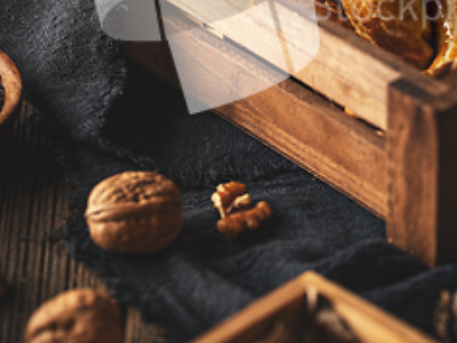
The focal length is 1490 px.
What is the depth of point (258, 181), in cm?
67.2
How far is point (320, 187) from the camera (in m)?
0.665
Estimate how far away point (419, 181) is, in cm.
59.4
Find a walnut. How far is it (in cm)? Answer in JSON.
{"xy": [134, 214], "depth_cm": 62.1}
